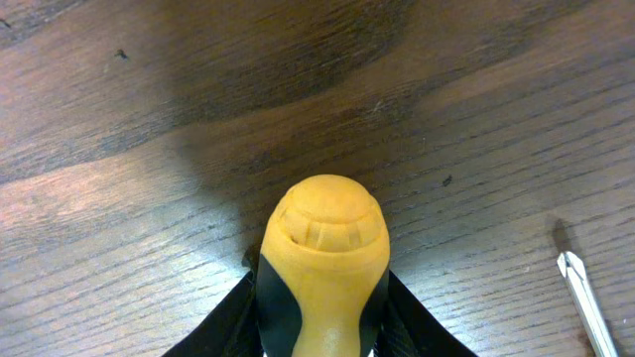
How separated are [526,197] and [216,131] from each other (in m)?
0.08

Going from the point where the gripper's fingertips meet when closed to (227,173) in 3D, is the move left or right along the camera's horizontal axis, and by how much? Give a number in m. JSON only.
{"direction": "left", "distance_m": 0.022}

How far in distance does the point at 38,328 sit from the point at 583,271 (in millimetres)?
175

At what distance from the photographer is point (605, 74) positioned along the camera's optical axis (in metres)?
0.07

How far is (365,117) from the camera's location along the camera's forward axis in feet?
0.24

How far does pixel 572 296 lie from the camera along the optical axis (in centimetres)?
9.5

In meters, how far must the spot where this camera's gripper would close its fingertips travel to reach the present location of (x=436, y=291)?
0.04

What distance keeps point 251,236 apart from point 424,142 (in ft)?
0.17

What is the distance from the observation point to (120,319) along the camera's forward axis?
107 mm

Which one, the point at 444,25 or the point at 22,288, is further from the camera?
the point at 22,288

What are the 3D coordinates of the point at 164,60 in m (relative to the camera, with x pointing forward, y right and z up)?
(0.071, -0.033, 0.026)

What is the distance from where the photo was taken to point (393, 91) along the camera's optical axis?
0.236ft

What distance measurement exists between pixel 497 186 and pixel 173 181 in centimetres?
8.3

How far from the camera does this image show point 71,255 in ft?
0.32

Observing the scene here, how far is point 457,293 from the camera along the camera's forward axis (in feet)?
0.32

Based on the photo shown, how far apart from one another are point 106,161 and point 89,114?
0.01 meters

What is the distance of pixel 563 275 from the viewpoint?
0.09m

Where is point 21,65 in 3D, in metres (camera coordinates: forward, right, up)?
(0.073, -0.067, 0.025)

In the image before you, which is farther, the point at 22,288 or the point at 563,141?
the point at 22,288

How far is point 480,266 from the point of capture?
9.2 cm

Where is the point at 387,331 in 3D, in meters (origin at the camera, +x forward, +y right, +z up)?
(0.063, 0.014, -0.031)

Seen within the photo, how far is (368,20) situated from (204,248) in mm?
73

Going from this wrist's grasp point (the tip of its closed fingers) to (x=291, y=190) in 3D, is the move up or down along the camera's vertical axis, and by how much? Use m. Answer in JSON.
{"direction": "up", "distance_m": 0.032}

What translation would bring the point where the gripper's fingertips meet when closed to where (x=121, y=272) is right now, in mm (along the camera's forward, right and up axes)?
(3, -59, 6)

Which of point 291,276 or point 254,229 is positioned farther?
point 254,229
